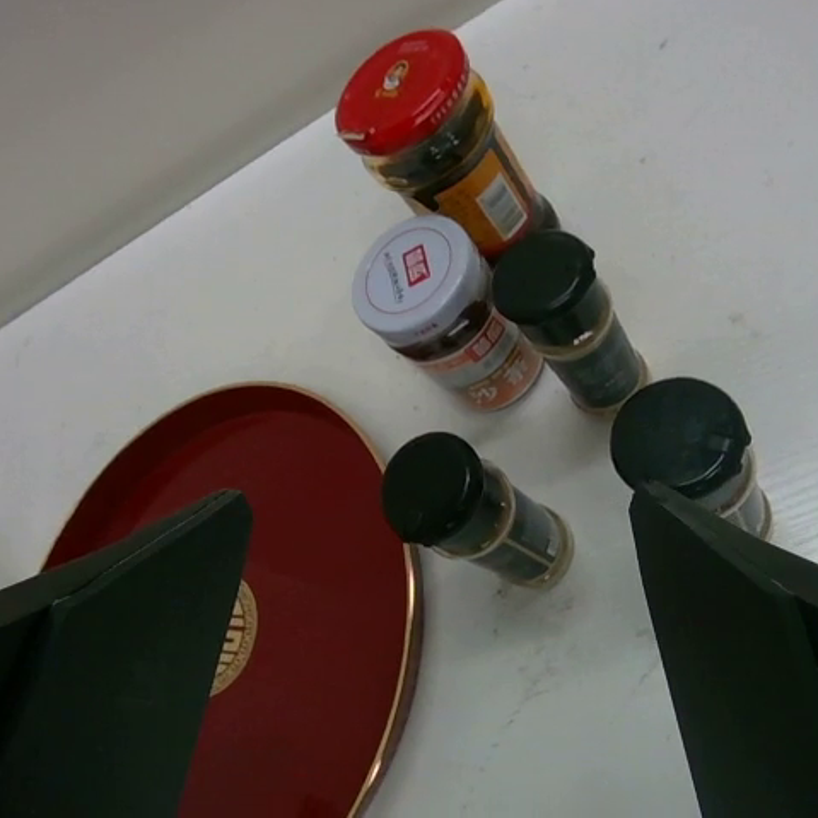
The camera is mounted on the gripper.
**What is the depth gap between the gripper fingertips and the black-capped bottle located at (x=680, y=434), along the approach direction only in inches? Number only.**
1.8

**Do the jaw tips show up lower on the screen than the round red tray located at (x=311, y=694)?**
no

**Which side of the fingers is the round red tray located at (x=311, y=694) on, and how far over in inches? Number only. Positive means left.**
2.8

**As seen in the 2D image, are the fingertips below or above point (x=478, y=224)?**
below

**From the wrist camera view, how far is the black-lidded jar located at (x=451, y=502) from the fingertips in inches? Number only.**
3.2

